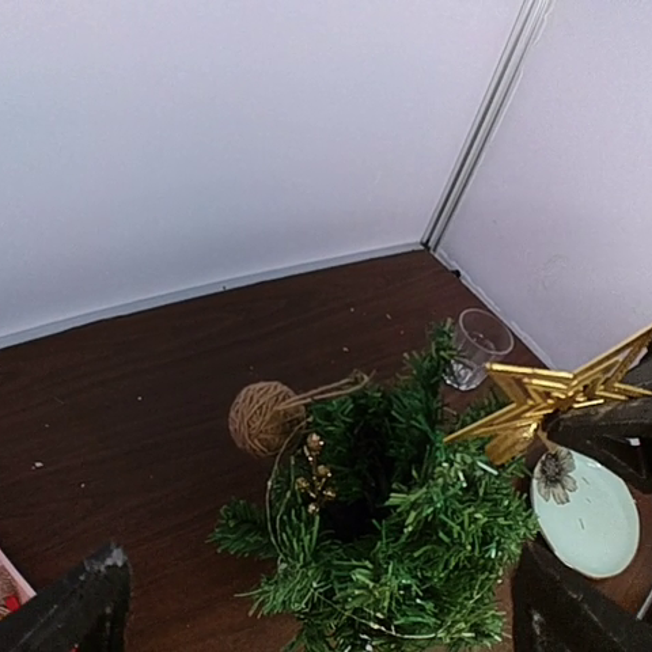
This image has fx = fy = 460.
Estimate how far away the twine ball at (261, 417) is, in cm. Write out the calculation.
Real span ≈ 5.3 cm
Edge pixels: (239, 447), (285, 387)
Span in the image = √((285 − 239)² + (447 − 387)²) = 76 px
Distance = focal length × real span ÷ span in the image = 460 × 5.3 ÷ 76 = 32.1 cm
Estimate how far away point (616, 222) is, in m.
0.60
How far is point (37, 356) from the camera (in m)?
0.49
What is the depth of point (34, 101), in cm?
35.1
